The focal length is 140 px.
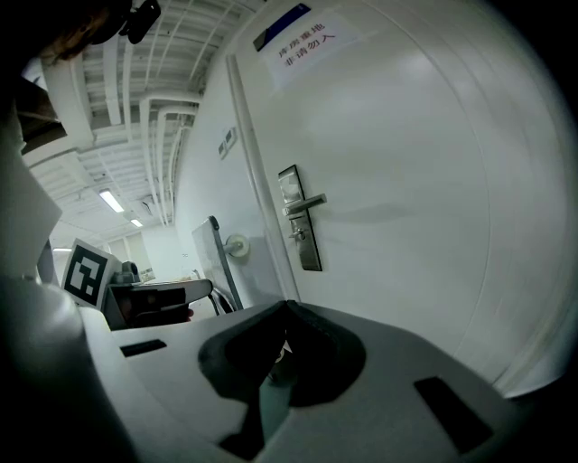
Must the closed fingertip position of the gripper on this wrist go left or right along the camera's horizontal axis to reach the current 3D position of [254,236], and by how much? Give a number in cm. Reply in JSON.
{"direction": "left", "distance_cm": 16.1}

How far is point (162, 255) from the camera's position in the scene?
12.843 ft

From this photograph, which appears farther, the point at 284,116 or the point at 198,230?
the point at 198,230

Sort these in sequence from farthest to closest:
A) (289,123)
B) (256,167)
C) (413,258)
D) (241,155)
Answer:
(241,155), (256,167), (289,123), (413,258)

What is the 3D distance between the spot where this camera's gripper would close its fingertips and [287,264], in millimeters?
410

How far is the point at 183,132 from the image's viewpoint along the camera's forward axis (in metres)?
1.136

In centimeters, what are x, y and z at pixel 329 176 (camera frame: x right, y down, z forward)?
(10.0, -13.8, 32.2)

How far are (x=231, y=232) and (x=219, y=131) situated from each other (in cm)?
62.0

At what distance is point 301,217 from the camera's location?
0.396m

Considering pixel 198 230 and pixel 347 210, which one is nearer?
pixel 347 210

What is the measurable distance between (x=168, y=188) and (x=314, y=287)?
10.050ft

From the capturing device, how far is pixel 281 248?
0.511 metres

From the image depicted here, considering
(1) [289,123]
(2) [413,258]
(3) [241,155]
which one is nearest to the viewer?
(2) [413,258]

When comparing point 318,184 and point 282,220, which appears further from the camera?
point 282,220

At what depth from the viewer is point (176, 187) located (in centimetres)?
213.7

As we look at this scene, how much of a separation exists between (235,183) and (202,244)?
0.404 meters

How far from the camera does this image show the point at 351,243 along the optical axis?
0.328 m

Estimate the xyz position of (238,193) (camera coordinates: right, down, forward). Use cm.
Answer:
(-25.1, -18.9, 64.7)

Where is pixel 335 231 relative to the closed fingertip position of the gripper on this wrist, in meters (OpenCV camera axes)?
(0.129, -0.055, 0.243)

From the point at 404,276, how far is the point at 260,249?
55.4cm

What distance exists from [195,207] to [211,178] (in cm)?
70.7

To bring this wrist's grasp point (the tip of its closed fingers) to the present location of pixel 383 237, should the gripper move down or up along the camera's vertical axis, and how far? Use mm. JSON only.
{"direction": "up", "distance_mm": 41}

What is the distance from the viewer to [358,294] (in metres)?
0.343

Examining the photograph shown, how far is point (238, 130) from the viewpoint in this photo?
50.6cm

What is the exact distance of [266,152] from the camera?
16.87 inches

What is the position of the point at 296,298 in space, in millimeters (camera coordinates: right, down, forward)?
(31, 276, 530)

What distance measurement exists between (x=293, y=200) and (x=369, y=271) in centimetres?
28.7
